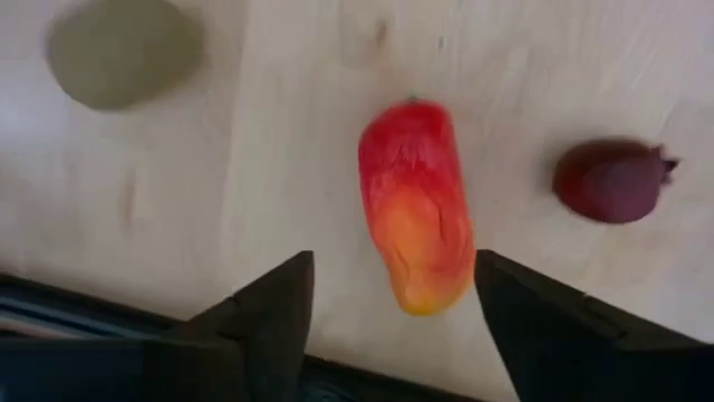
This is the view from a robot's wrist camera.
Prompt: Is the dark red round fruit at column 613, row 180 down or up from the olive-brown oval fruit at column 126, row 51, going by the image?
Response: Down

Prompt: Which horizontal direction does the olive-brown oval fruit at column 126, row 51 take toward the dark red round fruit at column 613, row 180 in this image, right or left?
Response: Right

